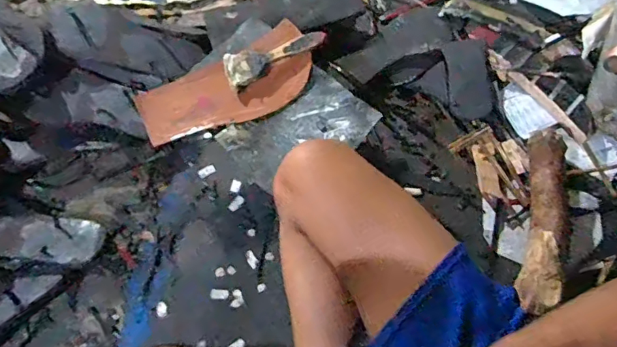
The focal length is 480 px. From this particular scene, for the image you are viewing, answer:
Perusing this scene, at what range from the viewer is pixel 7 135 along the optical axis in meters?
0.772

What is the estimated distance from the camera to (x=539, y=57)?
72.5cm

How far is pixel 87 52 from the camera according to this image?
2.560 feet

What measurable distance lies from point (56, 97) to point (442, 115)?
59.5cm

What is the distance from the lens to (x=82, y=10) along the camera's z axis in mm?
776

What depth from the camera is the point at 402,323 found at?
19.62 inches

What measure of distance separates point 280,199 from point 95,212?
1.125 ft

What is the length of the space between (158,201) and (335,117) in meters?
0.308

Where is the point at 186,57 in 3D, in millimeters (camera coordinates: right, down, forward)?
(-193, -187, 792)

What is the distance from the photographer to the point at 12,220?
75.1 cm

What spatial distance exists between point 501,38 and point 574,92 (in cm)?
14.5

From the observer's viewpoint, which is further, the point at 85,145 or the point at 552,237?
the point at 85,145

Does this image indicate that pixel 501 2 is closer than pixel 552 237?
No

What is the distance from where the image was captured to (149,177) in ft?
2.559

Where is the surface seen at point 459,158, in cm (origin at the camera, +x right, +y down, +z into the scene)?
(23.0, -2.2, 71.7)

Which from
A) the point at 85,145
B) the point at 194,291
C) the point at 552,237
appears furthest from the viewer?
the point at 85,145

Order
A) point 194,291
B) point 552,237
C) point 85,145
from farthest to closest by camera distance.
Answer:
1. point 85,145
2. point 194,291
3. point 552,237

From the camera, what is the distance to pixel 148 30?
0.789 metres

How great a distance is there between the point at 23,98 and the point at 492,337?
73.1cm

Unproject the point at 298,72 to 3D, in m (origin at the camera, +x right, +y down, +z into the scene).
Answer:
(-0.013, -0.143, 0.683)

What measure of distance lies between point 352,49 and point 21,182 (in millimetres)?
541

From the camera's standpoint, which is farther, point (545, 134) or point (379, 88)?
point (379, 88)

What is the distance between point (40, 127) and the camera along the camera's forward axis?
0.782 metres
